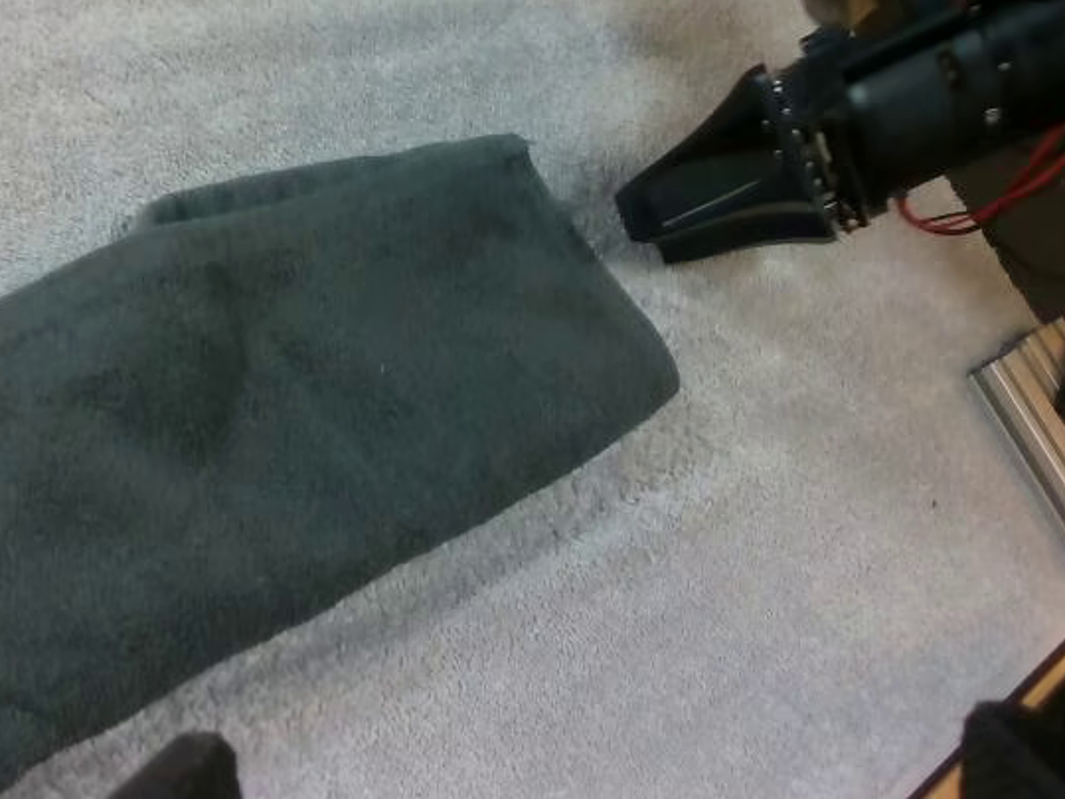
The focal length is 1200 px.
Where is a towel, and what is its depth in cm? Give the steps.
Pixel: (249, 445)
Opposite edges: (99, 249), (305, 619)
Apparent span = sqrt((305 - 99)^2 + (619 - 249)^2) = 423 px
True span ≈ 13.1 cm
Depth = focal length * true span / apparent span = 1200 * 13.1 / 423 = 37.2 cm
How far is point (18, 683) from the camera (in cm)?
31.4
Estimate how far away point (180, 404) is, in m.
0.371
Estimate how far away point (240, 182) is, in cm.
41.2
